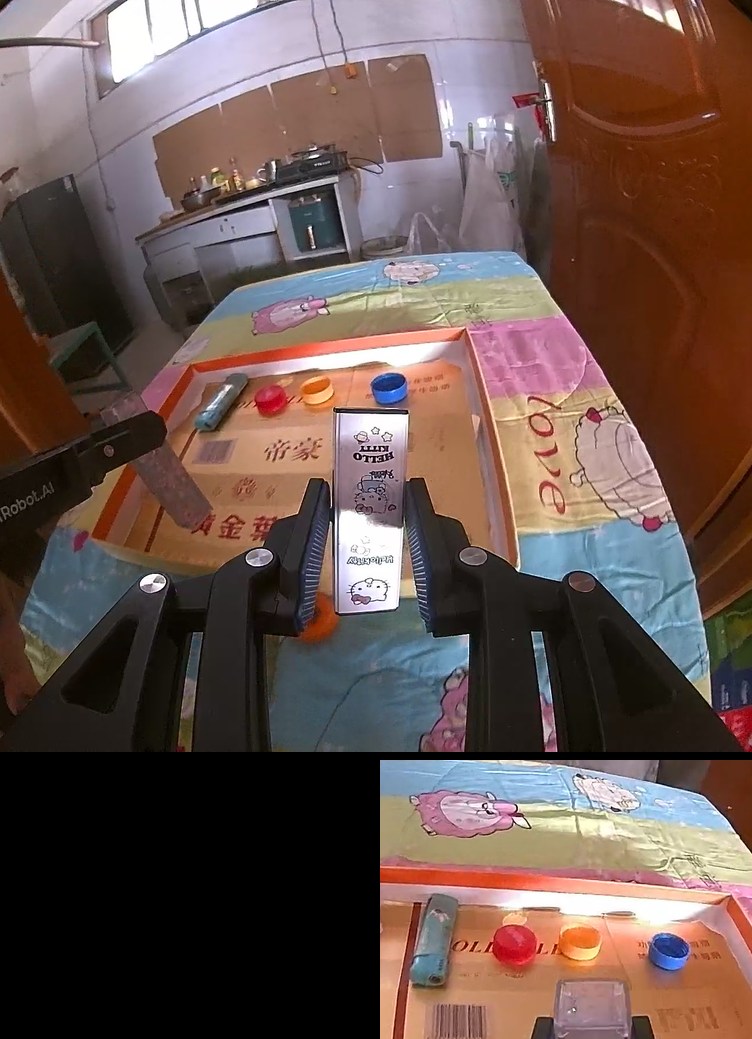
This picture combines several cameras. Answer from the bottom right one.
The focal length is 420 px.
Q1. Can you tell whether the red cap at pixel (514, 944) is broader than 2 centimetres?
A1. Yes.

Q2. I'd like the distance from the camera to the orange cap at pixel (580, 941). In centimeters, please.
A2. 29.3 centimetres.

